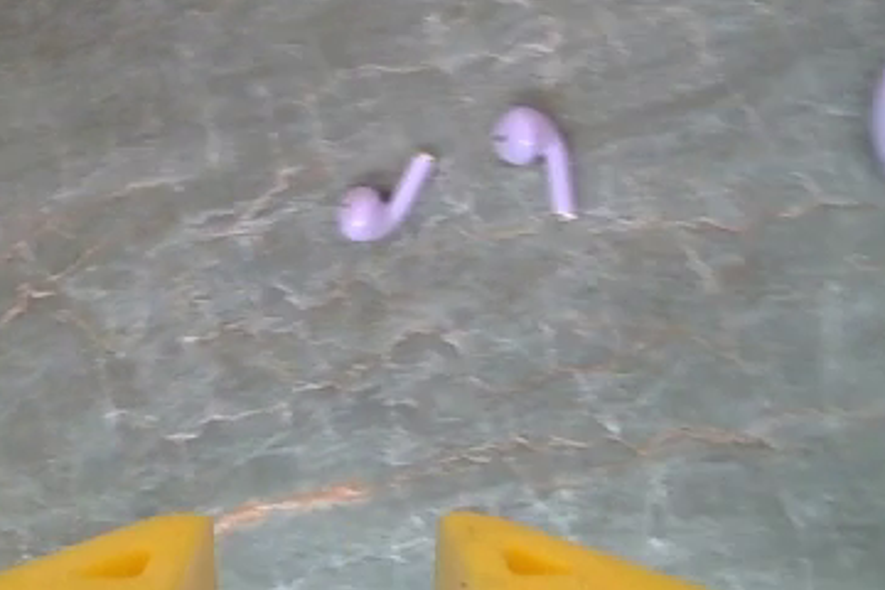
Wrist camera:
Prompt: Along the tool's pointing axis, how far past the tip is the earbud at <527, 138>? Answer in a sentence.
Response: The fingertips would draw level with the earbud at <527, 138> after a forward move of 16.7 centimetres.

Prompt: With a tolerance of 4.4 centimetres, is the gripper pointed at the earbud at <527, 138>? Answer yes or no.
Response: No.

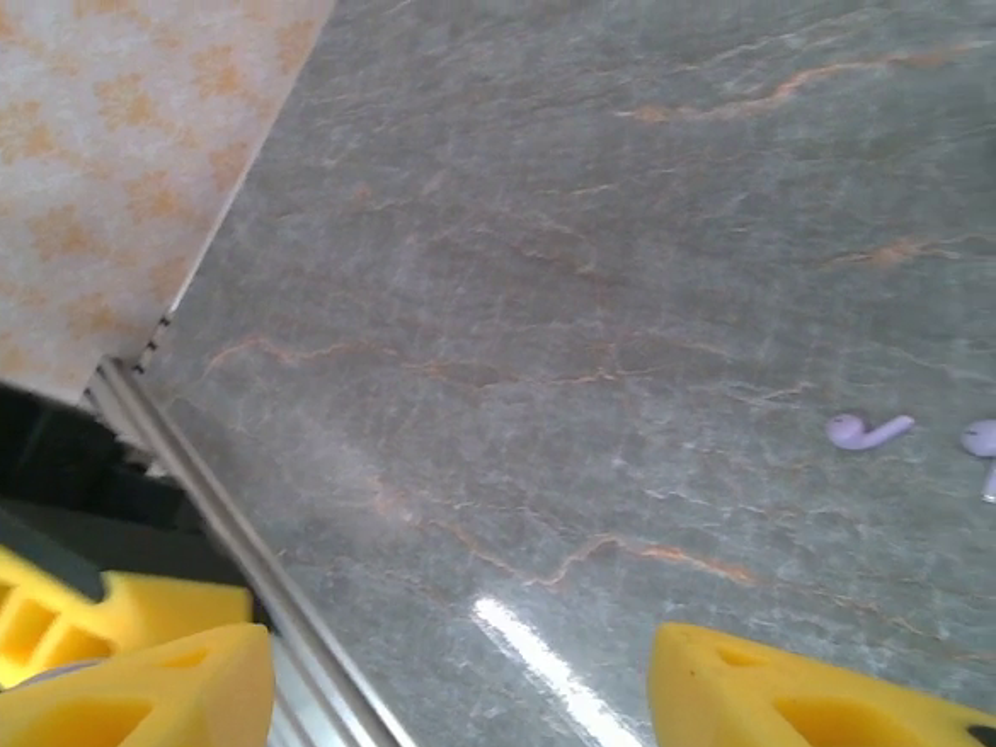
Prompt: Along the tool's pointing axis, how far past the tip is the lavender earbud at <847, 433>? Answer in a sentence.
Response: The fingertips would draw level with the lavender earbud at <847, 433> after a forward move of 19.3 centimetres.

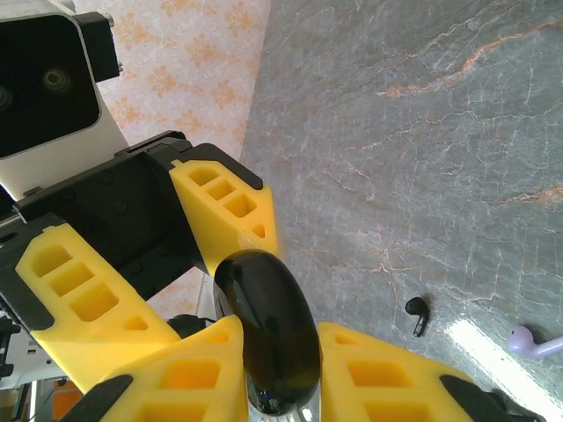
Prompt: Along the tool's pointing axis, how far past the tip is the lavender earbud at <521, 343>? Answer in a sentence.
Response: The fingertips would draw level with the lavender earbud at <521, 343> after a forward move of 7.6 centimetres.

